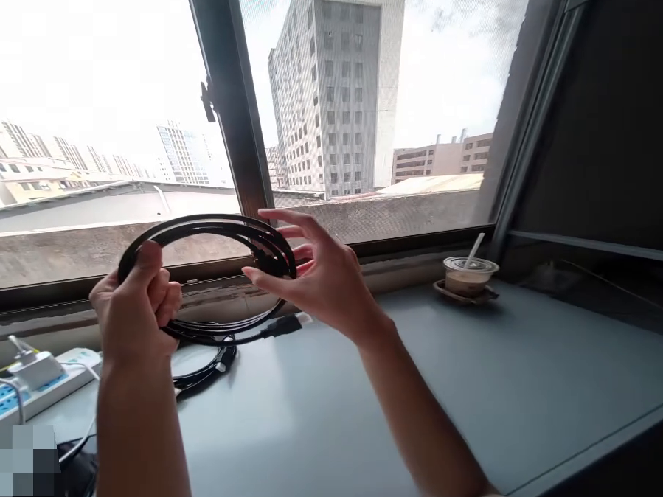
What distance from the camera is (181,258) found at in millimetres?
1850

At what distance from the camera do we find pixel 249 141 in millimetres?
405

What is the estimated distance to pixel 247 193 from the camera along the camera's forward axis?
436 mm

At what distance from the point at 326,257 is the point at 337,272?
0.053 ft

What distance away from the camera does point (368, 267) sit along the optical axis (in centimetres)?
60.3

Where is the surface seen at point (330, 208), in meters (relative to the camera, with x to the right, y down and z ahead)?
(-0.027, -0.505, 2.274)

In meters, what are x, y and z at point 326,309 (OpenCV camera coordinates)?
(-0.004, 0.057, 0.163)

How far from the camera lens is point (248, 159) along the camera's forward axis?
0.42 meters

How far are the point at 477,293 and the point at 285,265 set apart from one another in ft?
1.62

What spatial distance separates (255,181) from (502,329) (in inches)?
23.02

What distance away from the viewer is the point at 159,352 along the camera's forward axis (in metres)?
0.15

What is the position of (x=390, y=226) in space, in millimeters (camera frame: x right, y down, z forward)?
(560, -288, 2365)

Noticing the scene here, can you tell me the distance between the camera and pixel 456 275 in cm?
54.1

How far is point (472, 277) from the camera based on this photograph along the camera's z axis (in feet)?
1.73

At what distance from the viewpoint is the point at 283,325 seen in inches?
7.90
